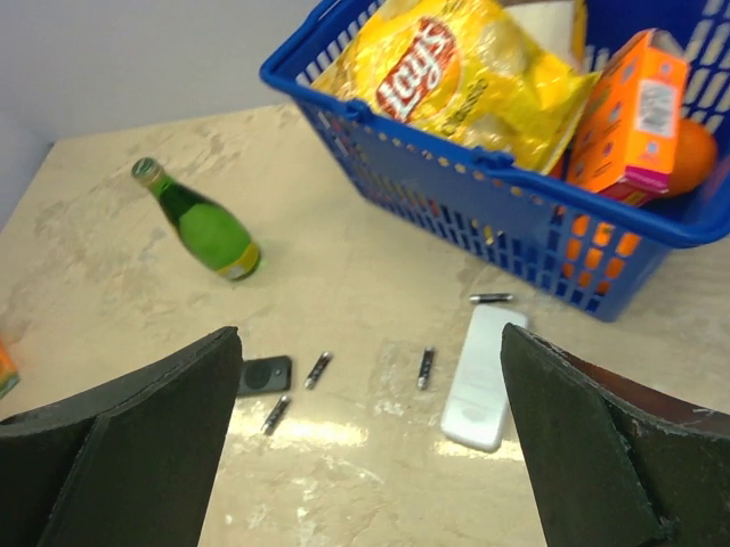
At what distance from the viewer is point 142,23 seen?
2.092ft

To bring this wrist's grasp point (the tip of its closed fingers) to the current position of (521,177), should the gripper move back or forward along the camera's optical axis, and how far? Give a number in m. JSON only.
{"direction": "forward", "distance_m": 0.130}

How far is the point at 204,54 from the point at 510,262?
55.4 centimetres

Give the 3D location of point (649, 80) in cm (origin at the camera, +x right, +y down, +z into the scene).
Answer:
(23.9, -17.4, 38.5)

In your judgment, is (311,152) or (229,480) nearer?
(229,480)

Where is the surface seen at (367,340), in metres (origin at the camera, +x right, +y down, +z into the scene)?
(-0.007, 0.064, 0.484)

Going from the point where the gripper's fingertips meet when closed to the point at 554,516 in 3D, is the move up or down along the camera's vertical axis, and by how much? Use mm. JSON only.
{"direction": "down", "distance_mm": 38}

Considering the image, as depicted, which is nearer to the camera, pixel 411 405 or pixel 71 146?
pixel 411 405

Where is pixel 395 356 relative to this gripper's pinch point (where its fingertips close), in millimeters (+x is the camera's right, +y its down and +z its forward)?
(23, 61, 318)

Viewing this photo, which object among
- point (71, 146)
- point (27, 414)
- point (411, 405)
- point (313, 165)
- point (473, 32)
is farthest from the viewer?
point (71, 146)

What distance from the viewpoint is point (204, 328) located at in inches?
21.71

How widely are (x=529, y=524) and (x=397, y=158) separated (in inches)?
13.02

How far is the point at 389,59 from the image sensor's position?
39.5 centimetres

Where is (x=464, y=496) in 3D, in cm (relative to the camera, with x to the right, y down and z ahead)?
(7.9, 18.8, 38.8)

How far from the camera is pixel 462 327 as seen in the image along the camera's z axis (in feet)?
1.51

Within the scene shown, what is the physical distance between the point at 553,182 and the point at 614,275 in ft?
0.36

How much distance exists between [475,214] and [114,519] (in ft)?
1.19

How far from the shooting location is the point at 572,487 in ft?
0.32

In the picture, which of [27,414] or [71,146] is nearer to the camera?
[27,414]

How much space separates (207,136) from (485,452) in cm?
64.1

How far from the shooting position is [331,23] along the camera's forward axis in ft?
1.45

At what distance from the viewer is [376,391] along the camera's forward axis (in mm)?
454

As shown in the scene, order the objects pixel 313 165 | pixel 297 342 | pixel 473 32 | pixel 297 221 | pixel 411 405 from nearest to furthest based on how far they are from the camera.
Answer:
pixel 473 32, pixel 411 405, pixel 297 342, pixel 297 221, pixel 313 165

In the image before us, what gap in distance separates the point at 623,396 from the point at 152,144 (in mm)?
851

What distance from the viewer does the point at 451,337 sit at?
1.508 ft

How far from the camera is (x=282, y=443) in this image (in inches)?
17.93

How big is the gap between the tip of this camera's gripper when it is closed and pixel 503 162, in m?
0.19
